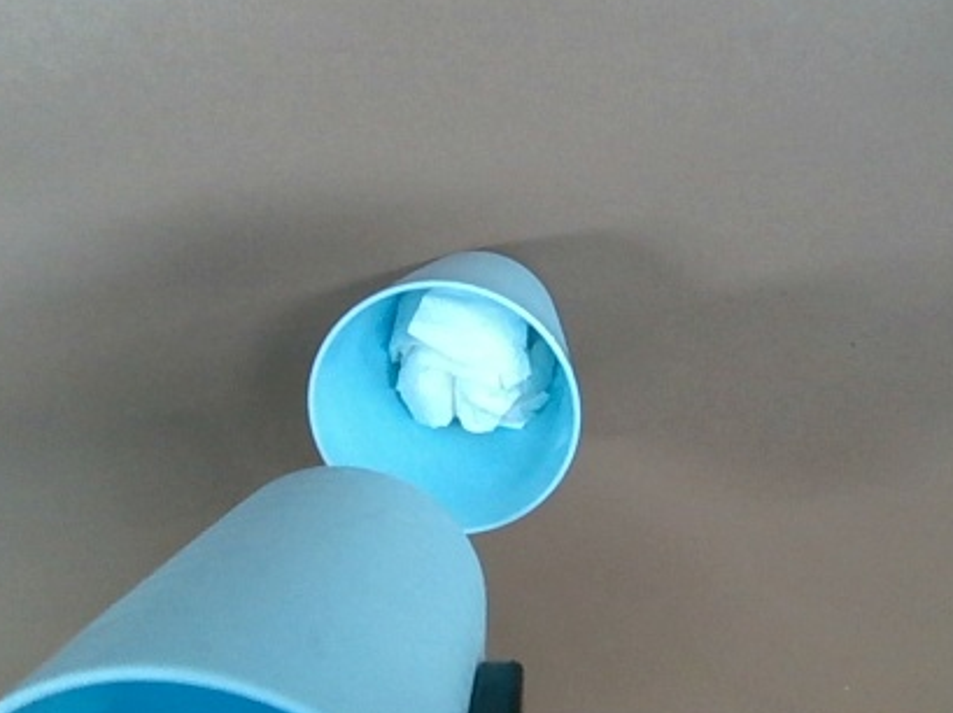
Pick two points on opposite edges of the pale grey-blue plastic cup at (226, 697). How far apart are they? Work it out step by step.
True span ~ 6.4 cm
Edges: (5, 697), (469, 697)
Apparent span = 469 - 5 = 464 px
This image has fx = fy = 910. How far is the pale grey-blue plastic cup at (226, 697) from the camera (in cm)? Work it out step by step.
Distance from the camera = focal length * true span / apparent span = 910 * 6.4 / 464 = 12.6 cm
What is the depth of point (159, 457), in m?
0.354
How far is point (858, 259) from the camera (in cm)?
30.8
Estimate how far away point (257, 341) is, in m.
0.334
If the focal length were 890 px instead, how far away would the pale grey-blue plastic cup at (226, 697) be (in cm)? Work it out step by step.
Distance from the camera = focal length * true span / apparent span = 890 * 6.4 / 464 = 12.3 cm
